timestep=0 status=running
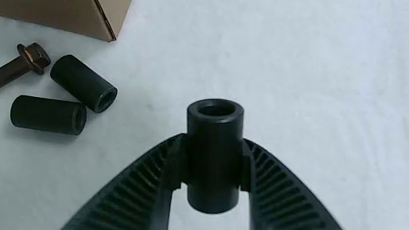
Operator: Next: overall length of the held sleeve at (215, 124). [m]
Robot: 0.043
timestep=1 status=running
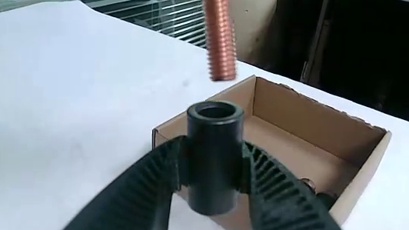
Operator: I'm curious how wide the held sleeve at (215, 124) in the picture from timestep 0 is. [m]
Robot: 0.020
